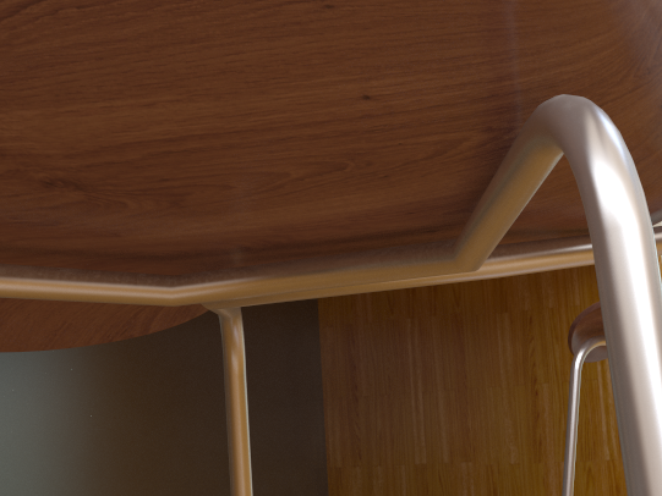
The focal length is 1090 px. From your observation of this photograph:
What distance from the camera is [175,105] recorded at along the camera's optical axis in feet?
0.85

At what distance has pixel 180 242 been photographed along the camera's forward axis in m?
0.39

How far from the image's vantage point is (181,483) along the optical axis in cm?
182

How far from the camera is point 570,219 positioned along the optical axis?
39cm

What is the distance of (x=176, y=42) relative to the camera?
0.80 feet

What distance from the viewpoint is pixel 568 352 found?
2.02 m

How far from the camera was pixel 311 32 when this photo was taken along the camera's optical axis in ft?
0.78

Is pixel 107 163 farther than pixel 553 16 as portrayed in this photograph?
Yes

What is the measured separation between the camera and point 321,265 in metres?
0.39

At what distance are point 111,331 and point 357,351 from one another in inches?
67.0

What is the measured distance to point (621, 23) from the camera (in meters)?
0.27

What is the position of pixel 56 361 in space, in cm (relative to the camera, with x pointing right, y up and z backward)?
(-39, -16, -161)

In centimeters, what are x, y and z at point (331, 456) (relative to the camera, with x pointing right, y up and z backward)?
(0, -43, -224)

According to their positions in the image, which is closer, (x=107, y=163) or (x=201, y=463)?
(x=107, y=163)

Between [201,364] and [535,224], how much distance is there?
5.13ft

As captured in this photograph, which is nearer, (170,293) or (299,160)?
(299,160)

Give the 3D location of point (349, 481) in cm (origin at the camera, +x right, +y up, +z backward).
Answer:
(4, -48, -221)

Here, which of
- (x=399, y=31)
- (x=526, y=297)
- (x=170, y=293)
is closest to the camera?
(x=399, y=31)

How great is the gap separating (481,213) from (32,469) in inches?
52.9

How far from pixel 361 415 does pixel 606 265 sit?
2042 mm

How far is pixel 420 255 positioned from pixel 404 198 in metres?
0.05

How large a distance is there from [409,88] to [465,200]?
0.09 meters

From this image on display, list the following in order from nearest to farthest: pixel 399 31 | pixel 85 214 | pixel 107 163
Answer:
1. pixel 399 31
2. pixel 107 163
3. pixel 85 214
